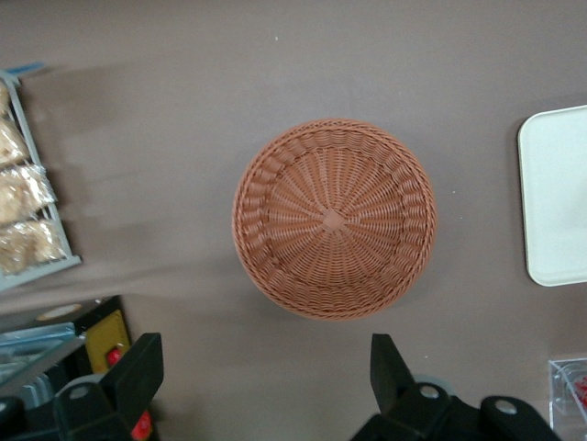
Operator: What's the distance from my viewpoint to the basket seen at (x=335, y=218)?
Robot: 555 millimeters.
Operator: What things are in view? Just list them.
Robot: Woven basket, white tray, container of wrapped items, black and yellow item, clear box, gripper fingers
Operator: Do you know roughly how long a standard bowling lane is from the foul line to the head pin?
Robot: About 60 feet (18 metres)
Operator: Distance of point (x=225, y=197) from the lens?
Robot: 573 millimeters.
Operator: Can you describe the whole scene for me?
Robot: I'm looking down at a plain grey surface with a round, reddish-brown woven basket in the middle. A white tray is partly in view on the right, and a light-coloured container of clear-wrapped items is on the left. My black gripper fingers show along the bottom, near a black and yellow item and a clear box.
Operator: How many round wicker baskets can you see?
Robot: There is one round wicker basket.
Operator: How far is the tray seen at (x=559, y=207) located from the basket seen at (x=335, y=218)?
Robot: 343 millimeters.
